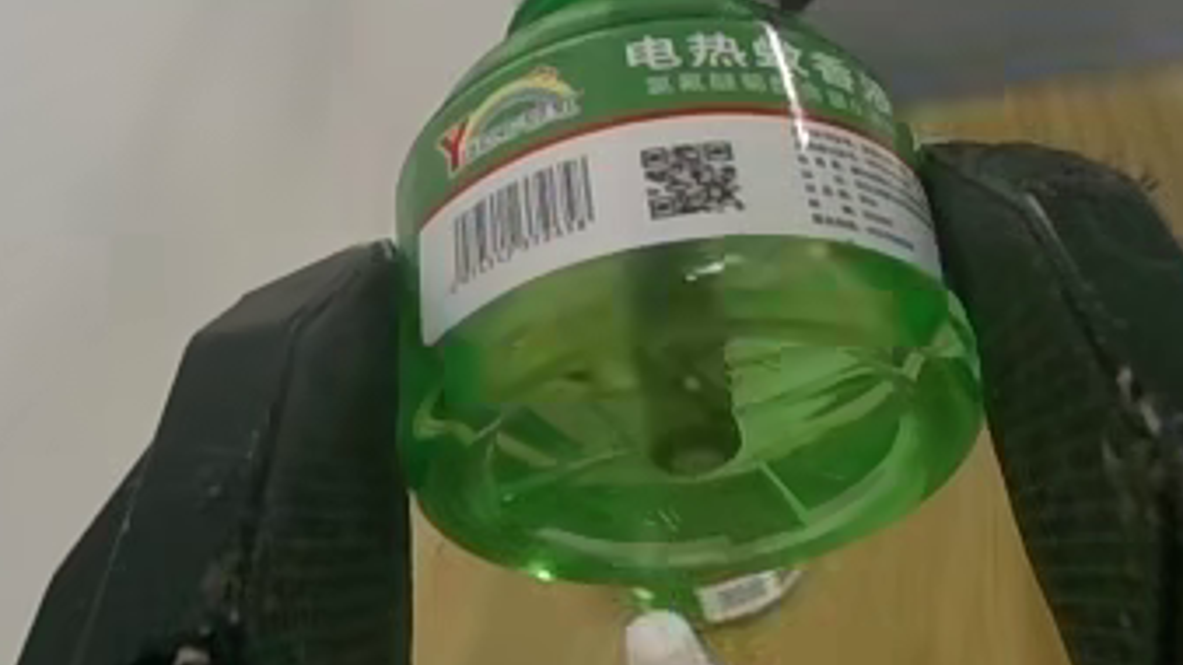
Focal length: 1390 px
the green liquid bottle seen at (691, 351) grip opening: 0.046 m
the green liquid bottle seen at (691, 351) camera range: 0.091 m
